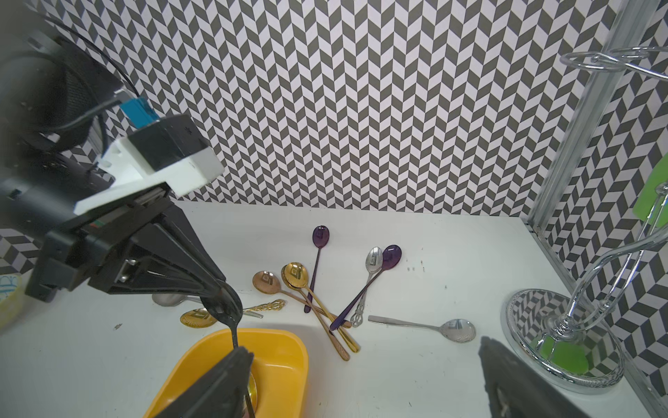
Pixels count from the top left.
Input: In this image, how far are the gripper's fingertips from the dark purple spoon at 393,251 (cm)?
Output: approx 41.3 cm
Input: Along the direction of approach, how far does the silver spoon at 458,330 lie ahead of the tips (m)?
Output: About 0.201 m along the axis.
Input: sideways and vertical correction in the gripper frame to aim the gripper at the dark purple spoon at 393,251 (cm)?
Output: Go 9.2 cm to the right and 19.4 cm down.
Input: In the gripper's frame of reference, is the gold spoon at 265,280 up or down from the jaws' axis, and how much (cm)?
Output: The TCP, moving up or down in the gripper frame to center on the gold spoon at 265,280, needs to go 21.0 cm down.
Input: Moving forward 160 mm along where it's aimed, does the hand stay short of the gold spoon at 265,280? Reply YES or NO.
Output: YES
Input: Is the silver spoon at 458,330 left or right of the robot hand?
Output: For the silver spoon at 458,330, it's right.
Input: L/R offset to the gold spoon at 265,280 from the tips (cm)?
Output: Should be 15.9 cm to the left.
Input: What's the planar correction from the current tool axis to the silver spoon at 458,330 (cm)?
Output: In the gripper's own frame, pointing the fingers straight at the silver spoon at 458,330 calls for a shift of 17.1 cm to the right and 22.9 cm down.
